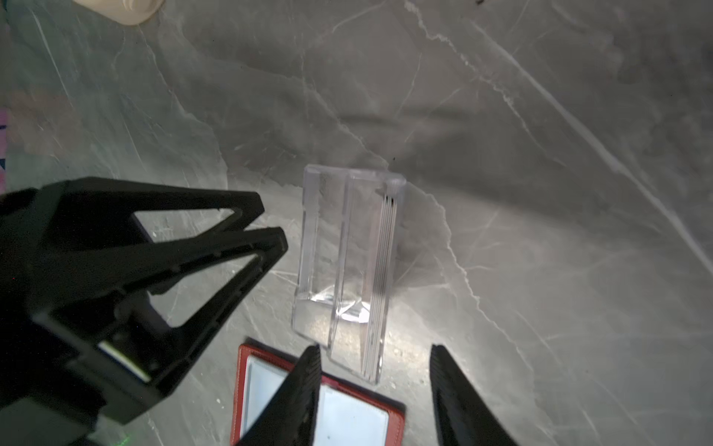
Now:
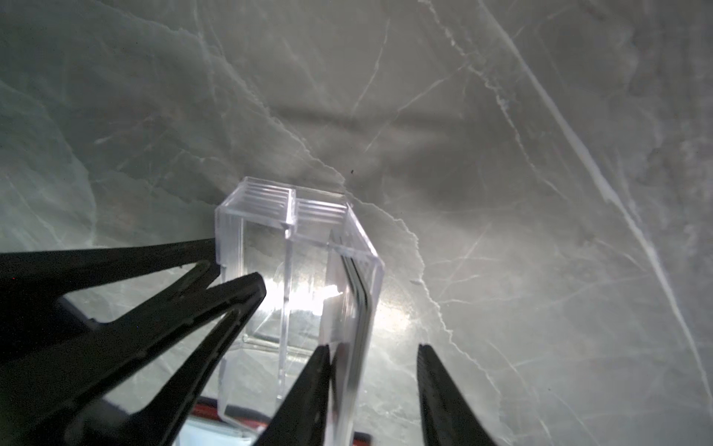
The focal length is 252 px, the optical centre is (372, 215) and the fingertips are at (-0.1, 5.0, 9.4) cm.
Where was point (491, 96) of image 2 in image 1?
[499, 96]
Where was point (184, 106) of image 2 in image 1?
[288, 122]
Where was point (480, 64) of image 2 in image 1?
[488, 75]
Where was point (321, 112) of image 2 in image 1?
[373, 118]
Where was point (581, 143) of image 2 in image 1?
[582, 125]
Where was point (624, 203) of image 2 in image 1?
[634, 173]
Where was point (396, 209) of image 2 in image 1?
[427, 186]
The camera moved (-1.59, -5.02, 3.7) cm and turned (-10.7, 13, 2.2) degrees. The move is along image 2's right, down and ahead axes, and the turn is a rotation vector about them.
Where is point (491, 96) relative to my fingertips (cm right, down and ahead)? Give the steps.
In image 1: (499, 96)
Lens distortion: small
Without the rotation = (499, 96) rotated by (10.7, -13, -2.2) degrees = (438, 42)
Disparity in y = 42 − 96 = -54 px
Pixels from centre = 42 − 215 = -173 px
Depth = (focal length × move down − pixels from centre × move ahead) ÷ disparity = (252 × (-5.02) − (-173) × 3.7) ÷ (-54) = (-1265.04 − (-640.1)) ÷ (-54) = -624.94 ÷ (-54) = 11.6 cm
Right of the camera ≈ 5.5 cm
Down from the camera ≈ -5.2 cm
From the fingertips = (right, down, depth) − fingertips = (5.5, -5.2, 11.6) − (-0.1, 5.0, 9.4) = (5.6, -10.2, 2.2) cm
Between the fingers? no
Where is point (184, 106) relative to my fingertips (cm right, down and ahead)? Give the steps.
In image 1: (288, 122)
Lens distortion: small
Without the rotation = (288, 122) rotated by (10.7, -13, -2.2) degrees = (199, 53)
Disparity in y = 53 − 106 = -53 px
Pixels from centre = 53 − 215 = -162 px
Depth = (focal length × move down − pixels from centre × move ahead) ÷ disparity = (252 × (-5.02) − (-162) × 3.7) ÷ (-53) = (-1265.04 − (-599.4)) ÷ (-53) = -665.64 ÷ (-53) = 12.6 cm
Right of the camera ≈ -9.5 cm
Down from the camera ≈ -5.2 cm
From the fingertips = (right, down, depth) − fingertips = (-9.5, -5.2, 12.6) − (-0.1, 5.0, 9.4) = (-9.4, -10.2, 3.2) cm
Between the fingers? no
